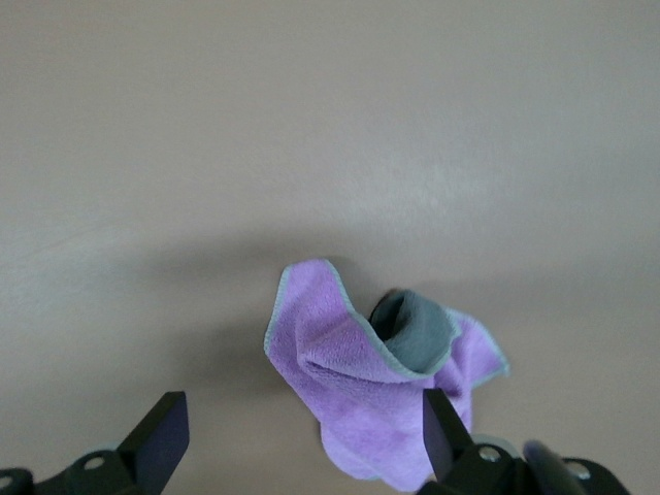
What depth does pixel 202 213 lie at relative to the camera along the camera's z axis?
0.969ft

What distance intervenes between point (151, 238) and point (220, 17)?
0.170 metres

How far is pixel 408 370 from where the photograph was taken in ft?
0.792

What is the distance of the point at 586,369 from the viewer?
0.303 m

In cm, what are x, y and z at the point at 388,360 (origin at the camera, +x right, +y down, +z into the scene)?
(3.3, 6.6, 23.5)

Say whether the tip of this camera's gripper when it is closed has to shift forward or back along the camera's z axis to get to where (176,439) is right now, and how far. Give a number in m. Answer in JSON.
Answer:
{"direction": "back", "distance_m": 0.026}

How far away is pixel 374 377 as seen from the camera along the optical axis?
23.9 cm

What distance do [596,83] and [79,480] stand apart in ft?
1.201

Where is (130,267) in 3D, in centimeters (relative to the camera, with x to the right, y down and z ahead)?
(-15.2, 1.4, 29.8)

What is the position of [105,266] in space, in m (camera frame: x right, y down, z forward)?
(-0.170, 0.013, 0.297)

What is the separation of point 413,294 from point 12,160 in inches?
12.26

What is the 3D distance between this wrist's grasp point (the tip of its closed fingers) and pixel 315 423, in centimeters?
16.2

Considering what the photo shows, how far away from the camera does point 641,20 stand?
0.286 m

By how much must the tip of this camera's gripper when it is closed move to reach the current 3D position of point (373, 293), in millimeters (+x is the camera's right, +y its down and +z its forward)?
(42, -27, 136)

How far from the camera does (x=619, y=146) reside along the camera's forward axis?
292 mm

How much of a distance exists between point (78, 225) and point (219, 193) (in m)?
0.108

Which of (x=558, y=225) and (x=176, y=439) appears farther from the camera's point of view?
(x=558, y=225)

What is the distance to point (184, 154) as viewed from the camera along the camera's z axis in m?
0.292

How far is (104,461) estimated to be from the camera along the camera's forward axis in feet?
0.341

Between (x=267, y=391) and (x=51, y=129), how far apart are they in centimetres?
25.3

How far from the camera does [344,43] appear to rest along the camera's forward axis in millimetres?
287

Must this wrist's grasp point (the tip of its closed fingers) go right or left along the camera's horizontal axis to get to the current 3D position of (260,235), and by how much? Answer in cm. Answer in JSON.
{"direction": "left", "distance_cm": 4.3}

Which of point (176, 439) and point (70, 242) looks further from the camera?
point (70, 242)

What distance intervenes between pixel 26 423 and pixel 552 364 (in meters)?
0.407

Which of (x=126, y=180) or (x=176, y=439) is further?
(x=126, y=180)
